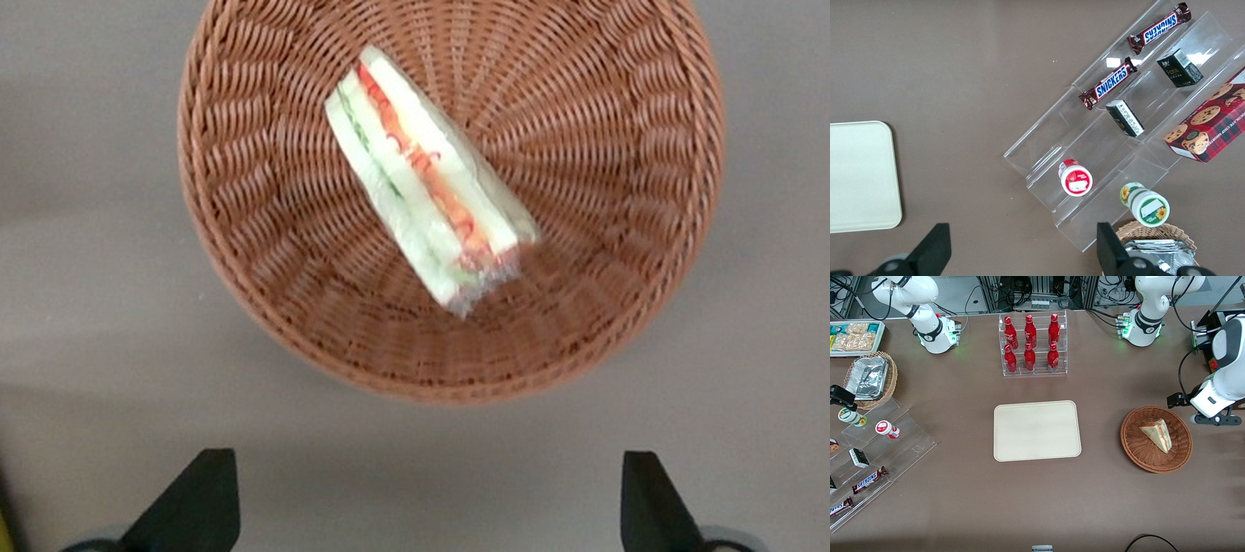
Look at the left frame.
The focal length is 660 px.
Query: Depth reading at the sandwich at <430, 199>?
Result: Roughly 30.6 centimetres.
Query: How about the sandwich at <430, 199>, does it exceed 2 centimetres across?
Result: Yes.
